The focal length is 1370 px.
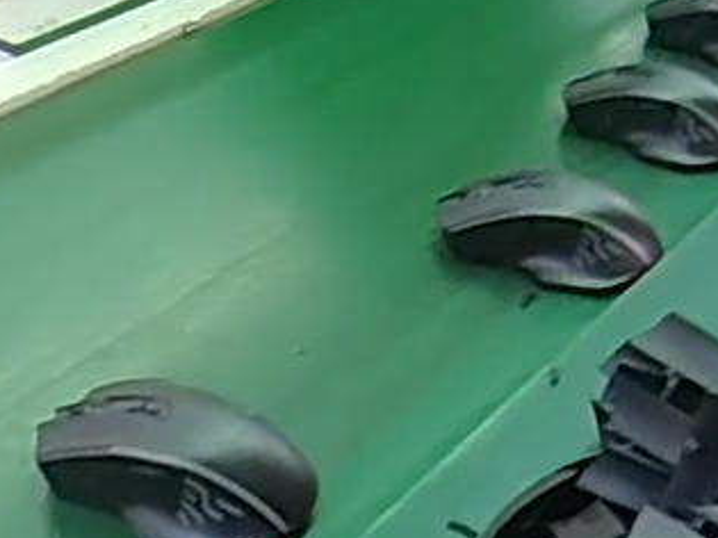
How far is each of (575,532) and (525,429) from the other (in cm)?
13.2

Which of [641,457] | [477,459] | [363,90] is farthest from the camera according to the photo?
[363,90]

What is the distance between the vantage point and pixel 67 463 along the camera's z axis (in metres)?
0.557

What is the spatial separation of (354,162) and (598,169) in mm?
144

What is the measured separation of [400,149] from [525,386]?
23.5 centimetres

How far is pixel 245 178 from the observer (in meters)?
0.795

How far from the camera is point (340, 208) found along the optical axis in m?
0.787

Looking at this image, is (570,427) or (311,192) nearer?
(570,427)

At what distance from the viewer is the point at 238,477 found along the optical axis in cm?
53.8

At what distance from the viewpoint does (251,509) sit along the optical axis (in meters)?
0.541

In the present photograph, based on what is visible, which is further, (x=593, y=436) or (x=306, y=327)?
(x=306, y=327)

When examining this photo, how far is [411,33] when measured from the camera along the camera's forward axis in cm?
98.4

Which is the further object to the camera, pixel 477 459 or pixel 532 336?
pixel 532 336

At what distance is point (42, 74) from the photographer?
35.28 inches

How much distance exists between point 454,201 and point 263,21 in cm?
30.0

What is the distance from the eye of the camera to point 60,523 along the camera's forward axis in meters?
0.568

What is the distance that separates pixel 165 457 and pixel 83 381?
0.105 m

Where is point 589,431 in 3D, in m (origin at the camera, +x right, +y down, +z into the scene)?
(0.099, 0.070, 0.587)

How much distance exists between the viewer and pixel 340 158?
82.0 cm

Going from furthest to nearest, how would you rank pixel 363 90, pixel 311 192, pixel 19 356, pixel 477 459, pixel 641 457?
pixel 363 90, pixel 311 192, pixel 19 356, pixel 477 459, pixel 641 457

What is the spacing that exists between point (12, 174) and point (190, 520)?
308 mm

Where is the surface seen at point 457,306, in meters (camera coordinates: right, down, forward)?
(0.051, 0.020, 0.715)

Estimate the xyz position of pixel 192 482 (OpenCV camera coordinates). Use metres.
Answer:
(-0.065, 0.084, 0.540)
